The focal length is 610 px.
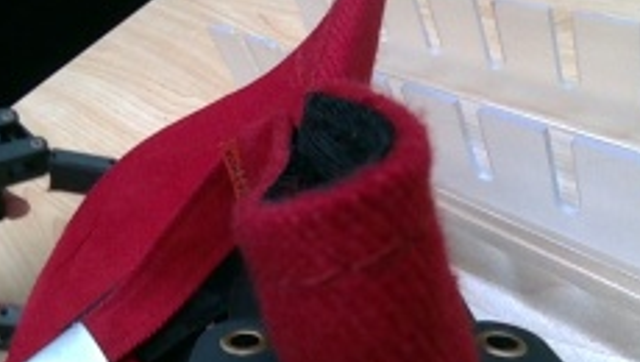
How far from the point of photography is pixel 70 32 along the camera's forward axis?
2.943ft

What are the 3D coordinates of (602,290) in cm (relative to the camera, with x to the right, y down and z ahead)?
(11.1, 4.4, 24.2)

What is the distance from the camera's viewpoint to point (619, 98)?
27.4cm

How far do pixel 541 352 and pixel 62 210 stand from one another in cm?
37.9

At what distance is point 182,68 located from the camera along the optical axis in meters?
0.48

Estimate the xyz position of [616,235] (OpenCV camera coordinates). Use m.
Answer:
(0.109, 0.020, 0.228)

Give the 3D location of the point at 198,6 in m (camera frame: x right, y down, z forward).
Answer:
(-0.109, -0.155, 0.547)

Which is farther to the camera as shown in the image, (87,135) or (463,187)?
(87,135)

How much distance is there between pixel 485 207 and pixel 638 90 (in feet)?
0.26

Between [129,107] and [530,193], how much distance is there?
0.32m

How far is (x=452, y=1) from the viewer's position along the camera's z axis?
1.007 ft

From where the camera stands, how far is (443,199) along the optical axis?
0.30 metres

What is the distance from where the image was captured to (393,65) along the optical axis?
37.1 centimetres

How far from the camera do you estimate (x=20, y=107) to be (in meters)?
0.53

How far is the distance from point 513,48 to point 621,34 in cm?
5.4

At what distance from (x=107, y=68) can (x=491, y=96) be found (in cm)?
34.1

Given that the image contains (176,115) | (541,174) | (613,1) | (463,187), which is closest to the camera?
(541,174)

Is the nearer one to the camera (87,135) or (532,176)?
(532,176)

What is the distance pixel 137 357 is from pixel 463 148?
163 mm

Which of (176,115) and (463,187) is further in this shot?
(176,115)

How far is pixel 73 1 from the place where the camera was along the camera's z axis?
34.95 inches

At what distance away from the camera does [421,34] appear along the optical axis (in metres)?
0.34

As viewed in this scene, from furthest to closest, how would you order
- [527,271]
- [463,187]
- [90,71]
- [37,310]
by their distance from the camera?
[90,71] → [463,187] → [527,271] → [37,310]
